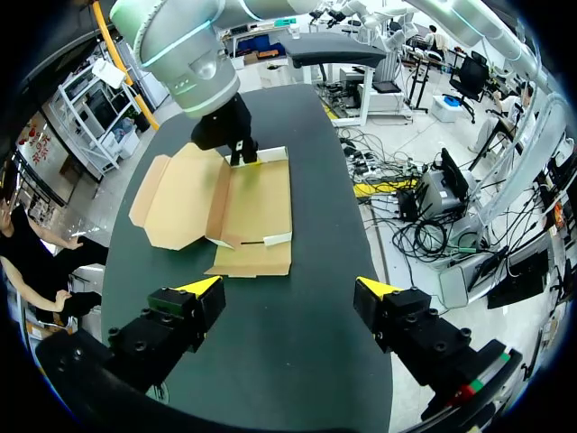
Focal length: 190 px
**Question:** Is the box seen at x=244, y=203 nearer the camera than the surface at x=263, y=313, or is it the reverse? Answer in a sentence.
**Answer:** Of the surface at x=263, y=313 and the box seen at x=244, y=203, the one nearer the lens is the surface at x=263, y=313.

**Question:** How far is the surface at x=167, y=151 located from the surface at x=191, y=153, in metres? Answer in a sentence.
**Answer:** The real-world distance between the surface at x=167, y=151 and the surface at x=191, y=153 is approximately 0.261 m.

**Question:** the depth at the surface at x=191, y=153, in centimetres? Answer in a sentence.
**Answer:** The depth of the surface at x=191, y=153 is 36.9 cm.

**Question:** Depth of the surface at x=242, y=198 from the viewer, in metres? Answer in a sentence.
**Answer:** The distance from the camera to the surface at x=242, y=198 is 0.374 m.

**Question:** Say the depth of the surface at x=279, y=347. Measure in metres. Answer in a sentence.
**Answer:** Measured from the camera, the surface at x=279, y=347 is 0.237 m away.

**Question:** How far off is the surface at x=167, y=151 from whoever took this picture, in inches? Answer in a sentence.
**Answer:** The surface at x=167, y=151 is at a depth of 20.6 in.

